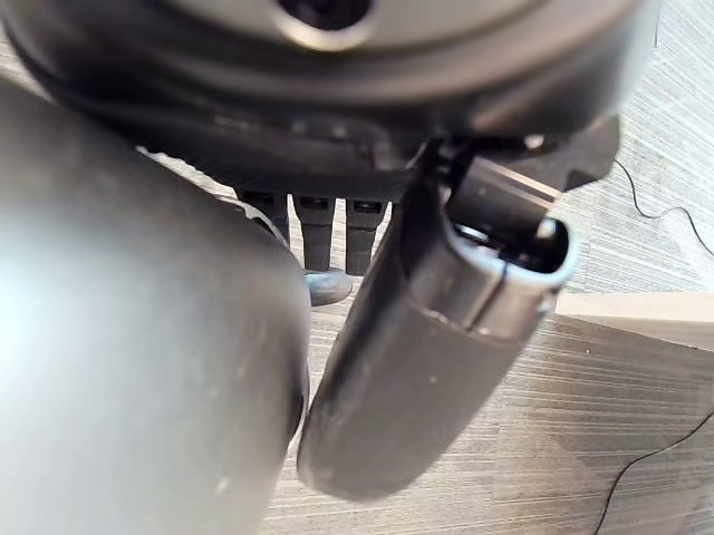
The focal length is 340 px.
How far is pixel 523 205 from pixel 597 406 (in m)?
1.153

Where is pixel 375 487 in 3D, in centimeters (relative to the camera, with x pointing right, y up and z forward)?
(0.1, -5.3, 8.7)

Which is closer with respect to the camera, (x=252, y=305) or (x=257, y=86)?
(x=257, y=86)

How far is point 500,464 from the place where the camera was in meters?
0.807

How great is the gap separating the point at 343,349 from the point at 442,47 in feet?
0.188

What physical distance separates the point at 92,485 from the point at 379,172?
79 millimetres

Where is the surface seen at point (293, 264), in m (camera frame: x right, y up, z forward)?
(-0.023, 0.005, 0.098)

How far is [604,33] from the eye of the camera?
4.2 cm

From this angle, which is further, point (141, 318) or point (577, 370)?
point (577, 370)

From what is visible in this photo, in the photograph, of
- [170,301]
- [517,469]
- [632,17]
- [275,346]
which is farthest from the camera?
[517,469]

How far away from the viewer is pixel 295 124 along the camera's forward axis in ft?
0.180

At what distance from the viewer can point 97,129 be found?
60 millimetres

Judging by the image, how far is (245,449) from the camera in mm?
78

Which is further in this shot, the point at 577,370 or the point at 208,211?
the point at 577,370

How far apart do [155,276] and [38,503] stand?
1.72 inches

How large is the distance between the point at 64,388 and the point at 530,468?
1015 millimetres

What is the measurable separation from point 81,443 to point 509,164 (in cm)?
8.7

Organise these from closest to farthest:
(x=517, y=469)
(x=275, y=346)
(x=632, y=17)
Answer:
(x=632, y=17)
(x=275, y=346)
(x=517, y=469)

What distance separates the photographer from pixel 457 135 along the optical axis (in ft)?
0.173

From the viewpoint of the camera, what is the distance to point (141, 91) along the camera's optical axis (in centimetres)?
5.0

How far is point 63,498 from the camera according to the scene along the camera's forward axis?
59mm

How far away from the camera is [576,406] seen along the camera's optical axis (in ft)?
3.021

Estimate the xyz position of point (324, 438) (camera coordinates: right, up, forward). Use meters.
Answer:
(-0.012, -0.039, 0.083)
